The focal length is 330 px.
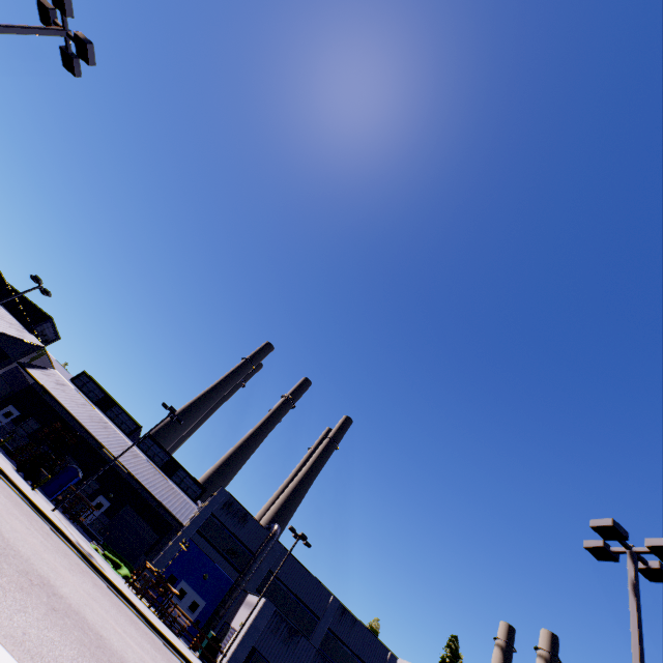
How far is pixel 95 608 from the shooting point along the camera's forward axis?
12.7 metres

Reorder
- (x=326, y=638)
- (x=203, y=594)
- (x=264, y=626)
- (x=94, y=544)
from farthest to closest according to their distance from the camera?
(x=326, y=638)
(x=203, y=594)
(x=94, y=544)
(x=264, y=626)

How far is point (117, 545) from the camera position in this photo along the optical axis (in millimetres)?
34906

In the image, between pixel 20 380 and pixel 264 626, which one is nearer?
pixel 264 626

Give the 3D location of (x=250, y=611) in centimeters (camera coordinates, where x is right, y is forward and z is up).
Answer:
(-606, 2470, -2088)

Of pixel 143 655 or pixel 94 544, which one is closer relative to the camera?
pixel 143 655

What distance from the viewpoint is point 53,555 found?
14.1 metres

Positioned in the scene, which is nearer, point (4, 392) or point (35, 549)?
point (35, 549)

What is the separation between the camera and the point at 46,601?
9.03 m

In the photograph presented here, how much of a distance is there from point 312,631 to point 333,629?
2.17 m

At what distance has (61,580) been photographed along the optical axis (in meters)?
12.0

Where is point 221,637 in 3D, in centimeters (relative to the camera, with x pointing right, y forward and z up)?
(-922, 2770, -2558)

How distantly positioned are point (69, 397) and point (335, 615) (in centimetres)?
3656

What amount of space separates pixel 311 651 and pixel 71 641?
78.4 ft

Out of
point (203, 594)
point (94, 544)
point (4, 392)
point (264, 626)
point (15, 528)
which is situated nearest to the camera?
point (15, 528)

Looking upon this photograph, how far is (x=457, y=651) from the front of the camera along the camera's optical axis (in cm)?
3206

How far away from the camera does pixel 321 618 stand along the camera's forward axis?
32.7m

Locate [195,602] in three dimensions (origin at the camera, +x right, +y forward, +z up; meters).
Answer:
(-12.19, 29.66, -24.23)

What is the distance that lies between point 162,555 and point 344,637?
19.6 meters

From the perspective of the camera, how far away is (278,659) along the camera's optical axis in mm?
23922

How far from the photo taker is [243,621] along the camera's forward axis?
2606cm

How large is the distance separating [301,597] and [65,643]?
31.9 m

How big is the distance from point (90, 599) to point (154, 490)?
925 inches
